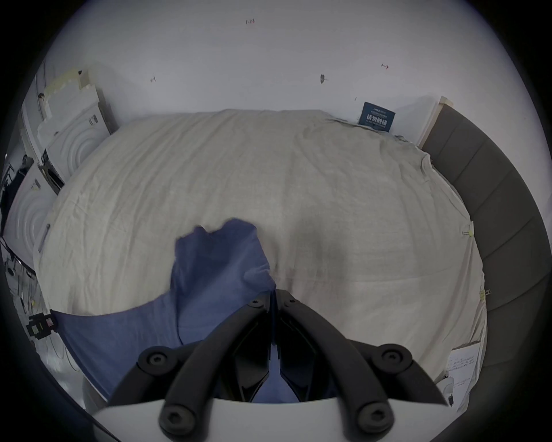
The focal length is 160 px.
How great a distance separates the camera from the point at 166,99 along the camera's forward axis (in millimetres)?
670

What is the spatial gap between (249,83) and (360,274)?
88.9 cm

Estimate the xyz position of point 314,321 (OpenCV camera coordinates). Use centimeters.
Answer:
(1.9, 4.8, 6.8)

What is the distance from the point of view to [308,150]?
433mm

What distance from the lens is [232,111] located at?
646 mm

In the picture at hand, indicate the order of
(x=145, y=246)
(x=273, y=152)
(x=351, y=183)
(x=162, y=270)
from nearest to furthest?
(x=162, y=270) → (x=145, y=246) → (x=351, y=183) → (x=273, y=152)

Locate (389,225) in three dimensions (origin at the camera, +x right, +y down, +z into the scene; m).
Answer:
(0.239, 0.009, 0.293)

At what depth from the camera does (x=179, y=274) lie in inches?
8.77

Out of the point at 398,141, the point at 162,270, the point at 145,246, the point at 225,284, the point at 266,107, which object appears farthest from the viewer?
the point at 266,107

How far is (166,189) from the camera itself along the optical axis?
33.9 cm

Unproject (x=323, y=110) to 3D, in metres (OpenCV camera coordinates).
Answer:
(0.232, -0.550, 0.665)

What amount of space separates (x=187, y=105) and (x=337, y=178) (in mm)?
954

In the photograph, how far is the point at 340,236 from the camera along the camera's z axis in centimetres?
28.1

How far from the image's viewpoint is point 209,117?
0.598m

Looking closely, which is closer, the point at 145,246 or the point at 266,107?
the point at 145,246

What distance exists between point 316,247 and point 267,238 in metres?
0.086

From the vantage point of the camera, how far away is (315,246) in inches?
10.67

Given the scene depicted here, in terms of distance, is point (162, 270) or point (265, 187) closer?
point (162, 270)

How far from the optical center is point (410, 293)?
0.213 meters

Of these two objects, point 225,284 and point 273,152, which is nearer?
point 225,284

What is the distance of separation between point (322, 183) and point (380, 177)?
18.6 cm

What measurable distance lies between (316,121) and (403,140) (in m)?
0.469

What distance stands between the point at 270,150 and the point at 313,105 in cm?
48.2
